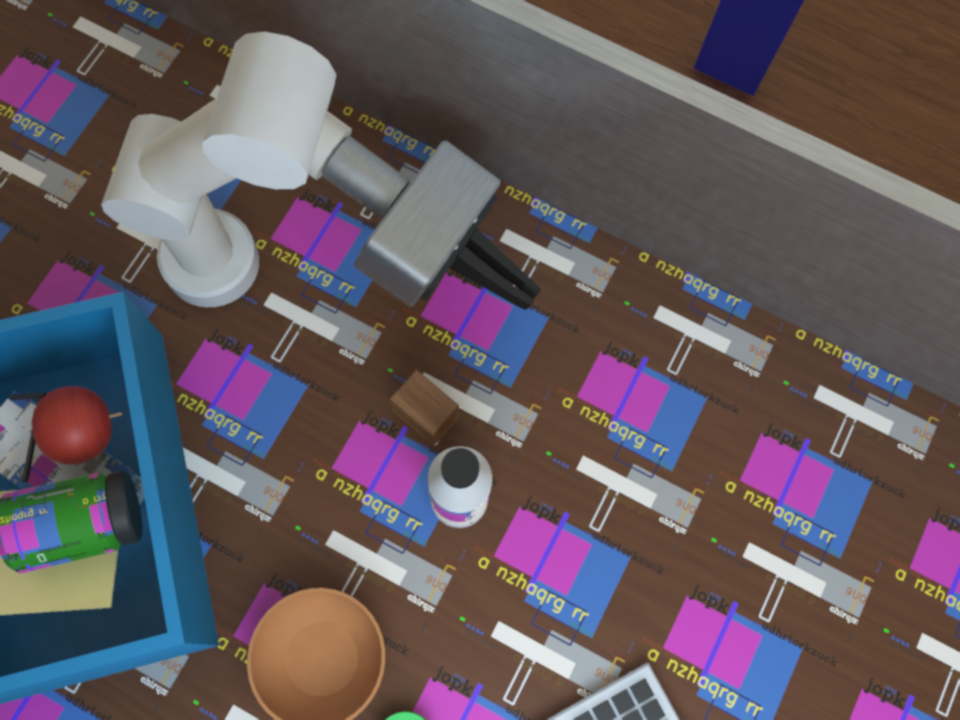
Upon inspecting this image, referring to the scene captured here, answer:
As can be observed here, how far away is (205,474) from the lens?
0.93m

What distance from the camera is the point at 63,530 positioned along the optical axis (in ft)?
2.52

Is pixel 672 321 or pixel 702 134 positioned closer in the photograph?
pixel 702 134

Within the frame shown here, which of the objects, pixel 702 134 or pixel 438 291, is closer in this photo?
pixel 702 134

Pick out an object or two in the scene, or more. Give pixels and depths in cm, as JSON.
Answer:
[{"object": "hex key", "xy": [32, 439], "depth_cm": 83.9}, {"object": "bowl", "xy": [316, 657], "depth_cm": 88.1}]

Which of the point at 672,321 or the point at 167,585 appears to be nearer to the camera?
the point at 167,585

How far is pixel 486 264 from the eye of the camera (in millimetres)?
878

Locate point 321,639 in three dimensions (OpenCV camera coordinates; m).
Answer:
(-0.141, 0.249, 0.885)

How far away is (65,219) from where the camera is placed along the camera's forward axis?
1000mm

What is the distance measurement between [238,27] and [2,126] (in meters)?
0.27

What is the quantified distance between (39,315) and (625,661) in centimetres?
59.2

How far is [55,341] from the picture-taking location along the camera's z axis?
887 millimetres

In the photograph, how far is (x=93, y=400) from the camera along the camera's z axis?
0.82 metres

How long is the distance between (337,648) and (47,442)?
303 millimetres

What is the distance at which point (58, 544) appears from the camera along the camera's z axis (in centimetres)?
77.0

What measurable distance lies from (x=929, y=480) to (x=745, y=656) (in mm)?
247

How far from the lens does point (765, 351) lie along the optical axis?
38.49 inches

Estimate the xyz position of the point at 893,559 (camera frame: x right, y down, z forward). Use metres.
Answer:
(0.383, 0.185, 0.922)
